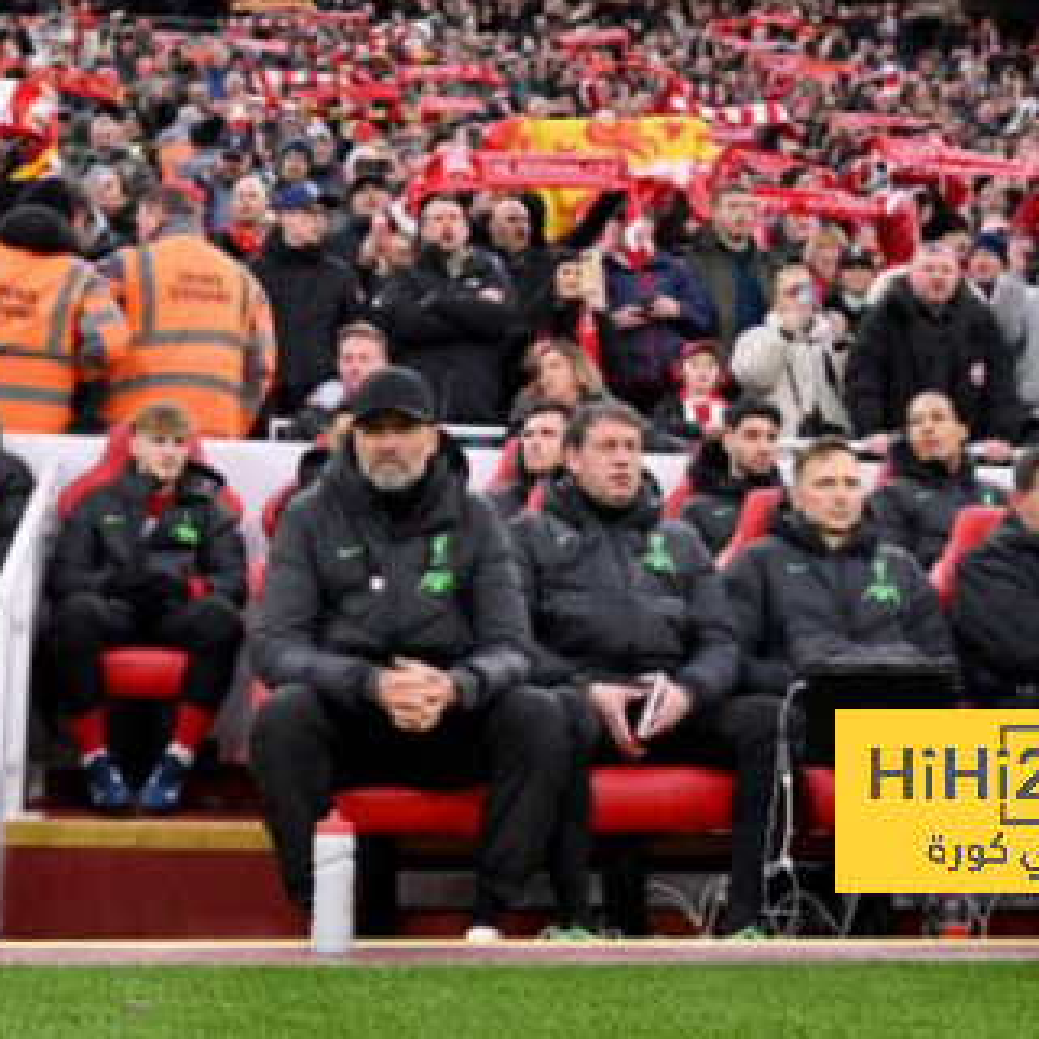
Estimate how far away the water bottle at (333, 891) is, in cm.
417.2
